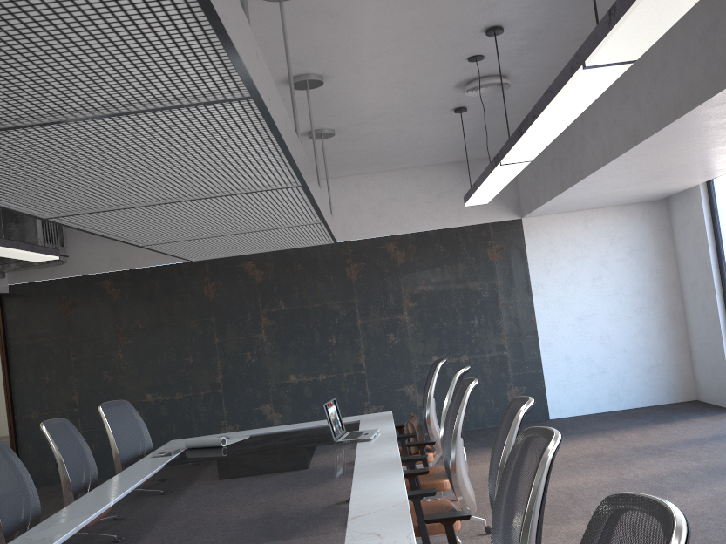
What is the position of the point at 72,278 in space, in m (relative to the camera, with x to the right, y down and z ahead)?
(-3.63, 0.08, 9.76)

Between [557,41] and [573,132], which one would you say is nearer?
[557,41]

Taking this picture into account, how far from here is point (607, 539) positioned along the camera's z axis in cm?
156

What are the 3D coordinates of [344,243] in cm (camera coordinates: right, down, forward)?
(-23, -36, 973)

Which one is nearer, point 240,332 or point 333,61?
point 333,61

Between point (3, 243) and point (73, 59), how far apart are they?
15.0 ft

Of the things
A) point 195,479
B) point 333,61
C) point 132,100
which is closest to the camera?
point 132,100

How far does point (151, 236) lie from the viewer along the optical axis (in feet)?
17.4

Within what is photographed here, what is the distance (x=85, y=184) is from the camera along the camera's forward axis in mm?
3362

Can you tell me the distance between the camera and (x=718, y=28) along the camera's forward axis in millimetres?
4070

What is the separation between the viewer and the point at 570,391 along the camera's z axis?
378 inches

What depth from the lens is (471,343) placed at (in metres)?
9.64

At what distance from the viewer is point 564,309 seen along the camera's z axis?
9648mm

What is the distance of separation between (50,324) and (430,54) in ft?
21.4

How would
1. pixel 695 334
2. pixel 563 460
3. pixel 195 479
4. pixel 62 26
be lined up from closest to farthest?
pixel 62 26 < pixel 195 479 < pixel 563 460 < pixel 695 334

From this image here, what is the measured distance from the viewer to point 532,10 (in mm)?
4837

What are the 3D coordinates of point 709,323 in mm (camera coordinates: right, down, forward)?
(4041, 595, 8939)

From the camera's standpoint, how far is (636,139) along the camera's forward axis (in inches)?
215

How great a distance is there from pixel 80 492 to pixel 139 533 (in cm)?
195

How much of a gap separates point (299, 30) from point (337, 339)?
5.48 m

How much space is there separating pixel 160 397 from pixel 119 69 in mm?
8148

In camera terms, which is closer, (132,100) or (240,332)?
(132,100)

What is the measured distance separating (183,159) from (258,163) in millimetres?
372
